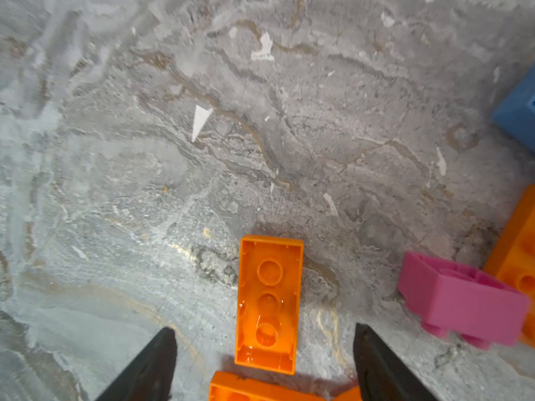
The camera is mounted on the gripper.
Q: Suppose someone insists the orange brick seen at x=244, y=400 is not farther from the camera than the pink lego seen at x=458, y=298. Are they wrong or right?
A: wrong
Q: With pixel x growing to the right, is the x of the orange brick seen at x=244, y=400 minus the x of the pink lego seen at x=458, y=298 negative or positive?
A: negative
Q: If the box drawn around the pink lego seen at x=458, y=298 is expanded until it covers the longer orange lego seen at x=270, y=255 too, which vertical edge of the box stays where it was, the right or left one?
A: right
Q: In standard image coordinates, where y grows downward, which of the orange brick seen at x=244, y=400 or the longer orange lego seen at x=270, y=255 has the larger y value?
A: the orange brick
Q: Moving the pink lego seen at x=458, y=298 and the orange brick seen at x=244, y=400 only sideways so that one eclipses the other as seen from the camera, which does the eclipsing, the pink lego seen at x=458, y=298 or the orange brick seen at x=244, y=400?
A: the pink lego
